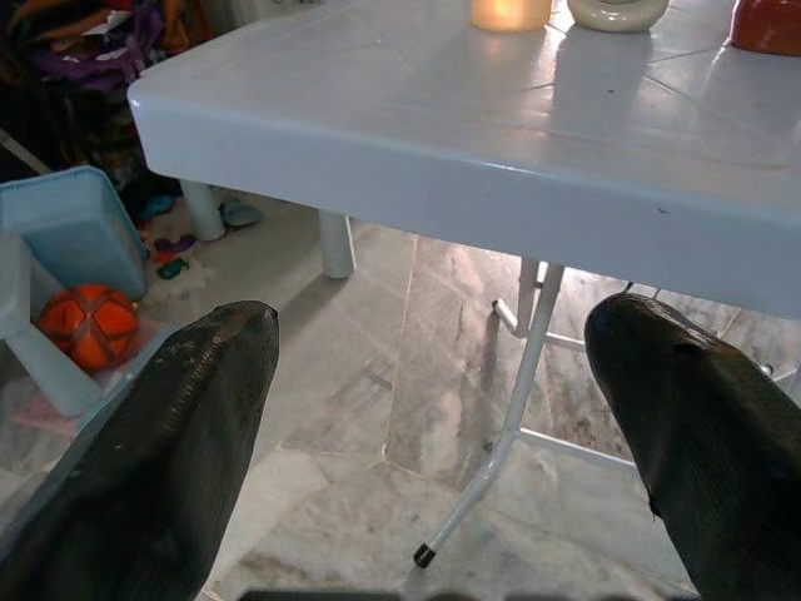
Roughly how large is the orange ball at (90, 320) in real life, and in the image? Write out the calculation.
Actual size ~ 17.4 cm
Endpoints: (61, 293), (127, 354)
Apparent size = sqrt((127 - 61)**2 + (354 - 293)**2) = 90 px
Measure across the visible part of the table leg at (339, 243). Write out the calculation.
Actual size ~ 7.4 cm
Endpoints: (322, 245), (352, 242)
Apparent size = sqrt((352 - 322)**2 + (245 - 242)**2) = 30 px
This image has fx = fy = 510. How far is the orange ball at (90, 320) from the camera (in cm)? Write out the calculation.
Distance from the camera = focal length * actual size / apparent size = 510 * 17.4 / 90 = 98.6 cm
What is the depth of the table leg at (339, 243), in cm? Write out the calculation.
Distance from the camera = focal length * actual size / apparent size = 510 * 7.4 / 30 = 125.8 cm
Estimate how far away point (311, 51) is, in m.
0.32
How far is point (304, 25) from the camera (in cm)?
36.9
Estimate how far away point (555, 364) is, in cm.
110.3
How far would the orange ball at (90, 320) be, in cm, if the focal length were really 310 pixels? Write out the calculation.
Distance from the camera = focal length * actual size / apparent size = 310 * 17.4 / 90 = 59.9 cm
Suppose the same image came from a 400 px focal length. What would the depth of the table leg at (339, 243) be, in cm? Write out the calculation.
Distance from the camera = focal length * actual size / apparent size = 400 * 7.4 / 30 = 98.7 cm
